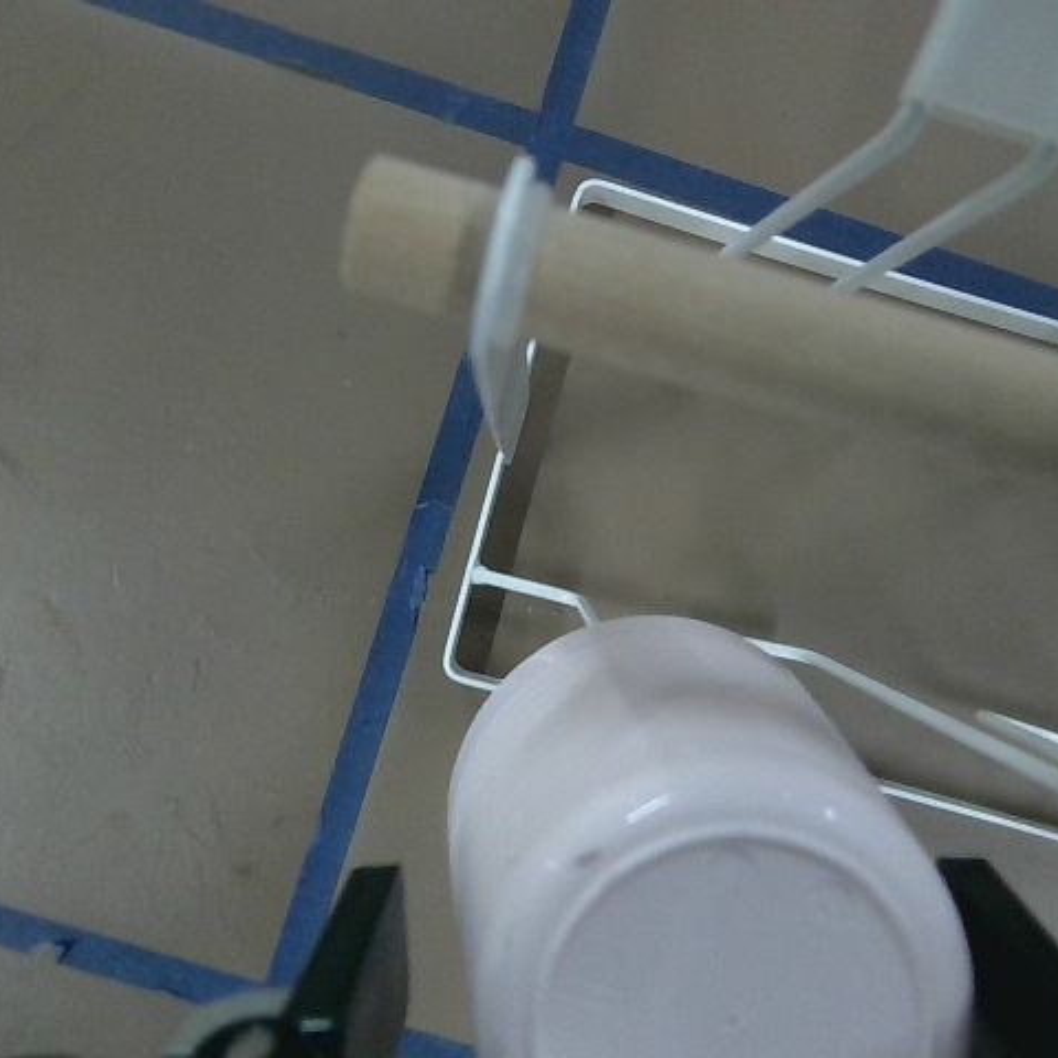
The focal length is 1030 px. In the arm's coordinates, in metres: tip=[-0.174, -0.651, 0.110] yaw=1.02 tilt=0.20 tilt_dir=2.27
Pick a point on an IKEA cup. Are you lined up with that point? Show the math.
IKEA cup: pixel (695, 880)
Spot straight below the gripper: (664, 898)
Gap right in the picture ≈ -0.003 m
Gap up in the picture ≈ 0.016 m
Picture right, in the arm's axes = (cos(yaw), sin(yaw)) = (cos(1.02), sin(1.02)) = (0.523, 0.852)
Picture up, in the arm's axes = (-sin(yaw), cos(yaw)) = (-0.852, 0.523)
Move = gap right × picture right + gap up × picture up = -0.003 × (0.523, 0.852) + 0.016 × (-0.852, 0.523) = (-0.015, 0.006) m
New position = tip + move = (-0.174, -0.651) + (-0.015, 0.006) = (-0.189, -0.645) m
Distance to move = √((-0.015)² + 0.006²) = 0.016 m
Lined up (within 0.02 m)? 0.016 < 0.02, so yes
